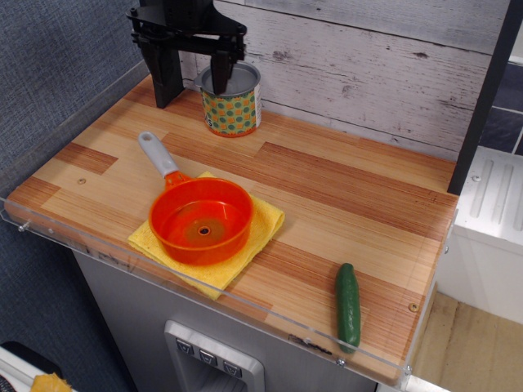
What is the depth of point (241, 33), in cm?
40.7
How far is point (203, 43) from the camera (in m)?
0.426
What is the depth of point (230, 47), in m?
0.418
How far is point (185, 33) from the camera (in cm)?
40.7
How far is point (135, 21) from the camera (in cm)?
42.3
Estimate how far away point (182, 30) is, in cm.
40.7
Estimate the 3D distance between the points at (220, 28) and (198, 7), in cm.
2.4
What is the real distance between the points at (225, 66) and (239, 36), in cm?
3.0
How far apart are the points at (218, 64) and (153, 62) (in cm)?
6.2
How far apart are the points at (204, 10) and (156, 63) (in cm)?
6.5
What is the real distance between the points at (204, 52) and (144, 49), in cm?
5.2
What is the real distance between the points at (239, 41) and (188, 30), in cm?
4.3
